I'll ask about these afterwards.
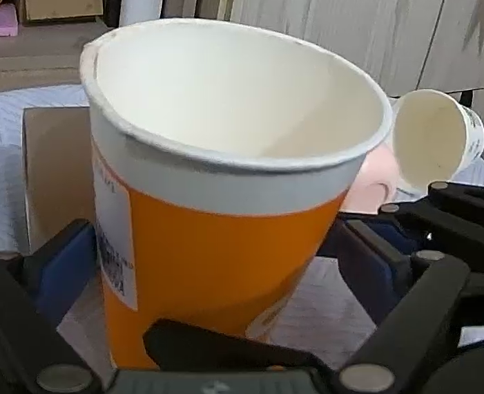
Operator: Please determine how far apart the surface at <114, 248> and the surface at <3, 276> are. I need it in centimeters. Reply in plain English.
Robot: Straight-line distance, the surface at <114, 248> to the surface at <3, 276>: 4.9 centimetres.
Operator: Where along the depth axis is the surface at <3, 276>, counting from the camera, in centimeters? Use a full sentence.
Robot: Looking through the camera, the surface at <3, 276> is about 9.0 centimetres away.
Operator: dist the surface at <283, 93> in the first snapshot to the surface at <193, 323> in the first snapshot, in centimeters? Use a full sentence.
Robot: The straight-line distance between the surface at <283, 93> in the first snapshot and the surface at <193, 323> in the first snapshot is 7.7 centimetres.
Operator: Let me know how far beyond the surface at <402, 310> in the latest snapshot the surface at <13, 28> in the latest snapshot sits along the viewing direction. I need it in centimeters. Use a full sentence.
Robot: From the camera, the surface at <13, 28> in the latest snapshot is more distant than the surface at <402, 310> in the latest snapshot by 55.6 centimetres.
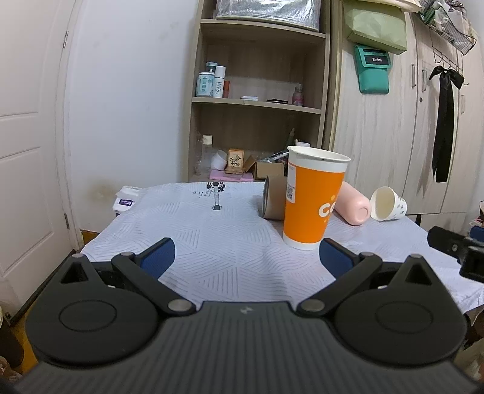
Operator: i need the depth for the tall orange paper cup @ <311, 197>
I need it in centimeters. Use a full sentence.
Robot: The tall orange paper cup @ <311, 197> appears at a camera distance of 28.0 centimetres.
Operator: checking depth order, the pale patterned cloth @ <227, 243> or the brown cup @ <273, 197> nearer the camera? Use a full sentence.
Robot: From the camera's viewpoint, the closer of the pale patterned cloth @ <227, 243> and the brown cup @ <273, 197> is the pale patterned cloth.
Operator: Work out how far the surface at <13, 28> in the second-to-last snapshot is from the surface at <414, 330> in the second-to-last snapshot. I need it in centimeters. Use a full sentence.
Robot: Taking depth into account, the surface at <13, 28> in the second-to-last snapshot and the surface at <414, 330> in the second-to-last snapshot are 70.5 centimetres apart.
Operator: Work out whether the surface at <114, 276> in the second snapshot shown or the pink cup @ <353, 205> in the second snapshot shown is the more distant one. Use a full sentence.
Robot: Between the surface at <114, 276> in the second snapshot shown and the pink cup @ <353, 205> in the second snapshot shown, the more distant from the lens is the pink cup @ <353, 205> in the second snapshot shown.
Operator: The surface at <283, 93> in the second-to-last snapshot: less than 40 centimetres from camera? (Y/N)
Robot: Y.
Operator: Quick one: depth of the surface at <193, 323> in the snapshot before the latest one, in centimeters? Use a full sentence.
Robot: The range from the camera to the surface at <193, 323> in the snapshot before the latest one is 14.2 centimetres.
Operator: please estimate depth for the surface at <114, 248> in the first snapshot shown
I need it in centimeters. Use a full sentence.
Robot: Looking through the camera, the surface at <114, 248> in the first snapshot shown is about 13.8 centimetres away.
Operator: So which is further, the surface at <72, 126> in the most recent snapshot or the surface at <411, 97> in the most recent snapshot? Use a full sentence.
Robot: Between the surface at <72, 126> in the most recent snapshot and the surface at <411, 97> in the most recent snapshot, the greater distance from the camera belongs to the surface at <72, 126> in the most recent snapshot.
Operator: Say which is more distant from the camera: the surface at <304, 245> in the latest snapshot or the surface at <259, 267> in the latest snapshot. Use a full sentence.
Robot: Of the pair the surface at <304, 245> in the latest snapshot and the surface at <259, 267> in the latest snapshot, the one farther out is the surface at <304, 245> in the latest snapshot.
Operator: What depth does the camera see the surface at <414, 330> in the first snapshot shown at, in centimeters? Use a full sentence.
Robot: The distance between the lens and the surface at <414, 330> in the first snapshot shown is 7.5 centimetres.
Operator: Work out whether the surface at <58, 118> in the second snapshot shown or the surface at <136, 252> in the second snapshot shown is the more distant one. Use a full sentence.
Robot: Of the surface at <58, 118> in the second snapshot shown and the surface at <136, 252> in the second snapshot shown, the one sitting further away is the surface at <58, 118> in the second snapshot shown.
